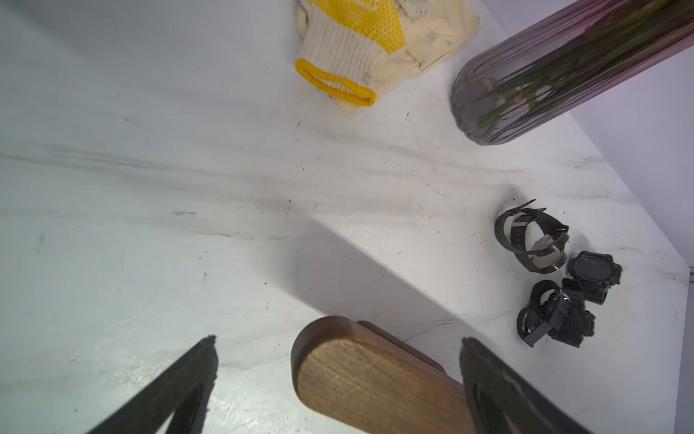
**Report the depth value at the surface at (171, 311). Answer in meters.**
About 0.180 m from the camera.

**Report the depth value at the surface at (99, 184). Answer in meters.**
About 0.169 m from the camera.

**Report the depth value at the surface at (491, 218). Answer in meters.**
About 0.320 m from the camera.

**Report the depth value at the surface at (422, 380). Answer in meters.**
About 0.156 m from the camera.

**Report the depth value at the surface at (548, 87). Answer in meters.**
About 0.230 m from the camera.

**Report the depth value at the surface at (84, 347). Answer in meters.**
About 0.160 m from the camera.

